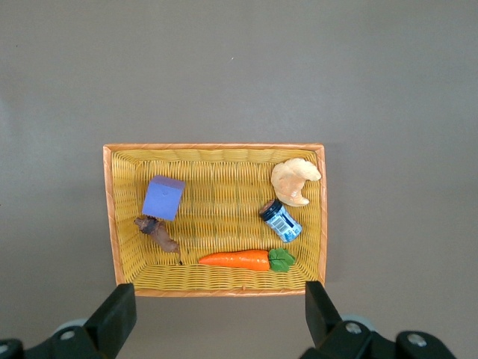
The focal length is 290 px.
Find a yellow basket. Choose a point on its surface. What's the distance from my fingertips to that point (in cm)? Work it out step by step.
Where the fingertips would meet: pixel (221, 286), depth ≈ 16.4 cm
Yellow basket: pixel (226, 176), depth ≈ 57.7 cm
Forward = object depth − fingertip depth = 57.7 − 16.4 = 41.3 cm
Right of the fingertips ≈ -1.7 cm
Down from the fingertips ≈ -6.9 cm
Total distance = √(forward² + right² + down²) = √(41.3² + (-1.7)² + (-6.9)²) = 41.9 cm
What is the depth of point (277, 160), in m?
0.557
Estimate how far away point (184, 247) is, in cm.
59.2
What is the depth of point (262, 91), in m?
0.564
